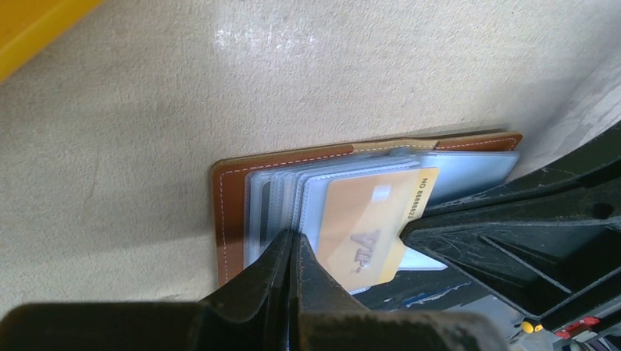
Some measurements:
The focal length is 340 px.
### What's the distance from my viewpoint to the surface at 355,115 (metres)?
0.131 m

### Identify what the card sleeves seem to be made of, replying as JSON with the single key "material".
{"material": "clear plastic"}

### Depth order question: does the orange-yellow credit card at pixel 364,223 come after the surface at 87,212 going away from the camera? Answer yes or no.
yes

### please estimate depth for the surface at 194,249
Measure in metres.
0.144 m

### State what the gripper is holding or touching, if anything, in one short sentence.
The gripper's black fingers appear to be touching an orange and yellow card in a card holder.

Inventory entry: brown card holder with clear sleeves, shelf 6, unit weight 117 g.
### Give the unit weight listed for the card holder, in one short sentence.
The listed unit weight is 117 g.

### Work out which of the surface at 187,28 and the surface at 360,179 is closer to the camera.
the surface at 187,28

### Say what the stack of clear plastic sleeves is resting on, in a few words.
An open brown card holder

